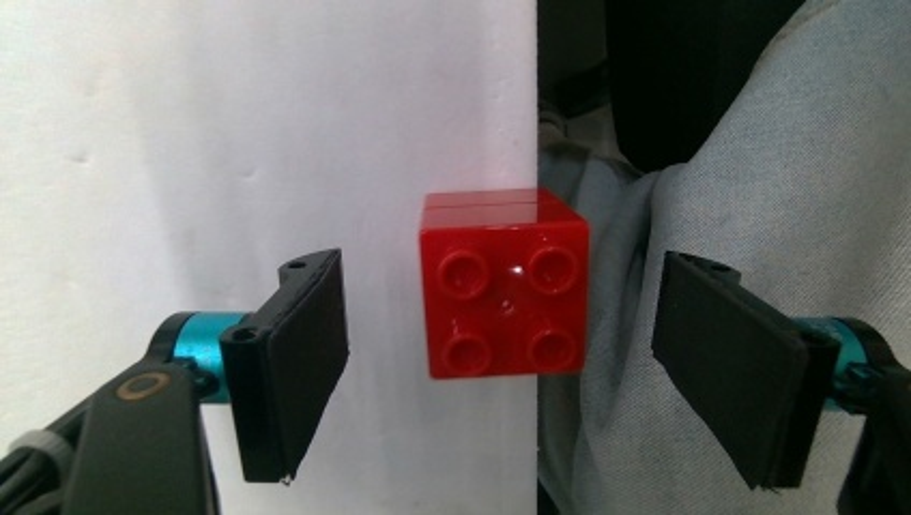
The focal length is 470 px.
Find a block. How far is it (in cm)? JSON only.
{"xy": [503, 239], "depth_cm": 8.6}
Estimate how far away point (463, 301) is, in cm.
8.9
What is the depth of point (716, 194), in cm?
13.9
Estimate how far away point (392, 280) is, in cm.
13.1
